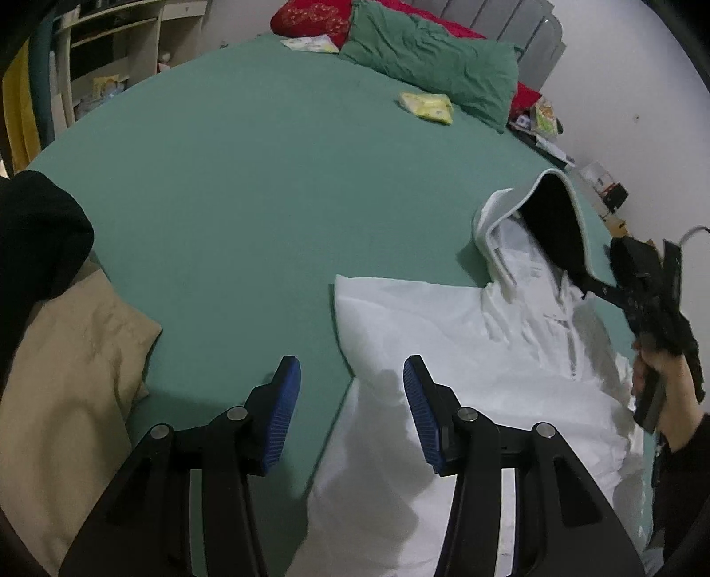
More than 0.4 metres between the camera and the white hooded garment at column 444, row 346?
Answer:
No.
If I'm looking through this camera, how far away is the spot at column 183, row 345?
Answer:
Depth: 0.129 metres.
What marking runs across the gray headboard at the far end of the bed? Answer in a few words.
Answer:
parallel grooved lines
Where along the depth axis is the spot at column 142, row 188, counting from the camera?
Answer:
Roughly 0.172 metres.
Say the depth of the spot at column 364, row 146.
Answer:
Estimated at 0.304 metres.
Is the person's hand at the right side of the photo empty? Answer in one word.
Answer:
No
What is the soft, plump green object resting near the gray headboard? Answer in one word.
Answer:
Pillow
